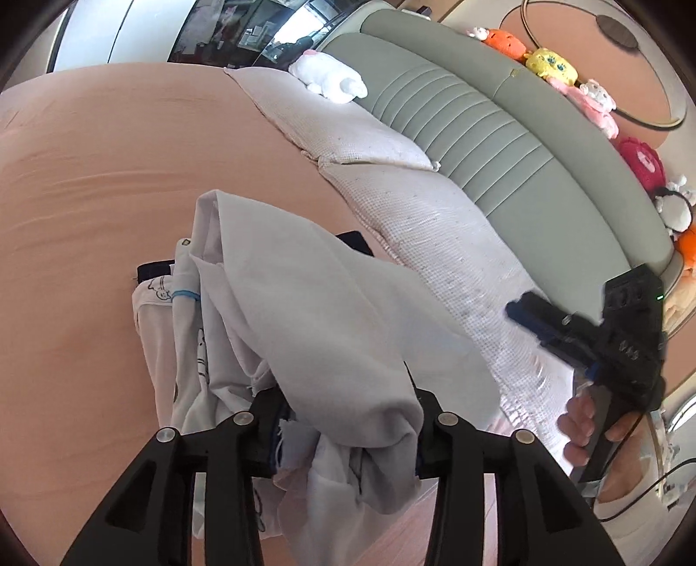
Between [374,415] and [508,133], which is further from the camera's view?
[508,133]

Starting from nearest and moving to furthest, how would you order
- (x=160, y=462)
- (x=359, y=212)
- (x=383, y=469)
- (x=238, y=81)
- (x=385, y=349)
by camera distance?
(x=160, y=462) → (x=383, y=469) → (x=385, y=349) → (x=359, y=212) → (x=238, y=81)

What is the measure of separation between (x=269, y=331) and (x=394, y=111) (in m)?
0.90

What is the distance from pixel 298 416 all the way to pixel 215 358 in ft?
0.20

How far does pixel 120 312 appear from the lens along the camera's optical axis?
0.498ft

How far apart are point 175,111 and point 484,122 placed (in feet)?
2.51

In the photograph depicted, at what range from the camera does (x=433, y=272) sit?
40.3cm

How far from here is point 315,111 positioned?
1.838ft

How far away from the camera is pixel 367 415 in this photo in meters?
0.08

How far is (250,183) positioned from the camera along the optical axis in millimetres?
324

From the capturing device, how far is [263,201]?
31.6 centimetres

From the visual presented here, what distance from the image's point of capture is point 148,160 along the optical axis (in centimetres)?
24.3

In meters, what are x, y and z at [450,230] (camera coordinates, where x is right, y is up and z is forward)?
(0.197, 0.125, 0.461)

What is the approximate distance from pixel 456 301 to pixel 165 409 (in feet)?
1.28

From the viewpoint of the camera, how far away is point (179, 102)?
1.170ft

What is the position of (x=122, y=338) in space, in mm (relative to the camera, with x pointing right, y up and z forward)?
(-162, -29, 145)

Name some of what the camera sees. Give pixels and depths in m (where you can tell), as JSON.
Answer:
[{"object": "pink bed", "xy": [95, 173]}, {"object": "pale grey garment", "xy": [330, 314], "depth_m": 0.100}]

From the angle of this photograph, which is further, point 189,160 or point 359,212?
point 359,212
